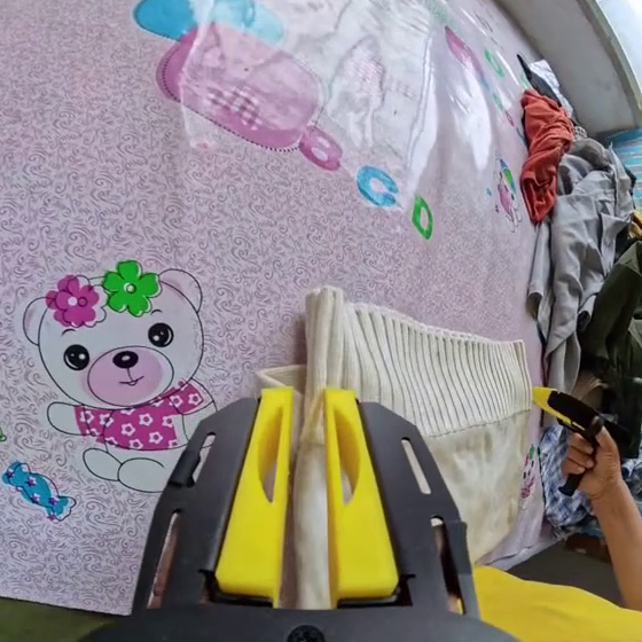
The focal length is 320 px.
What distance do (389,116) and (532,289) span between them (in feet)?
1.21

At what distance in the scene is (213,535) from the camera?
0.193ft

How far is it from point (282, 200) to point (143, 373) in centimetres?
15.8

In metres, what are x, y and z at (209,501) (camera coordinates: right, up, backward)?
(-0.028, -0.044, -0.068)

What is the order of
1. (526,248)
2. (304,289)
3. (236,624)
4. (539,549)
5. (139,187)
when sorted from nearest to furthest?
(236,624), (139,187), (304,289), (526,248), (539,549)

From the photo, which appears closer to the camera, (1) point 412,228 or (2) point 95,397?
(2) point 95,397

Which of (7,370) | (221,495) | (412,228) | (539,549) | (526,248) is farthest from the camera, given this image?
(539,549)

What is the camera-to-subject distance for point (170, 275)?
188mm

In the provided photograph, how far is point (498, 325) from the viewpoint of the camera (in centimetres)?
42.0

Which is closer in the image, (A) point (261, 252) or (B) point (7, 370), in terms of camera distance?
(B) point (7, 370)

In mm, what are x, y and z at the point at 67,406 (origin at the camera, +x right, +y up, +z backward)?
(-145, -41, -144)

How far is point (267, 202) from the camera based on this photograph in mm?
233

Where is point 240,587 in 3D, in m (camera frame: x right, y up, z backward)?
(-0.016, -0.054, -0.049)

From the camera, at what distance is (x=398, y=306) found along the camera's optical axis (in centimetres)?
29.5

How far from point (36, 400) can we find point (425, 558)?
0.659ft

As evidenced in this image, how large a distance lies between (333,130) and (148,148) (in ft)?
0.54

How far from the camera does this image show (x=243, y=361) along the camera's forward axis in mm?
211

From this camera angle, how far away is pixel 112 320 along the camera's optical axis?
0.17m

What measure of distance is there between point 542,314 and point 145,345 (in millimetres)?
637

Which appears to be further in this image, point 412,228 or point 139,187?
point 412,228

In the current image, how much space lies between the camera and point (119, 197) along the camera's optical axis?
174 mm

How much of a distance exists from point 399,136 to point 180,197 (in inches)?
9.93

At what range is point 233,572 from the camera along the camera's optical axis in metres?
0.05
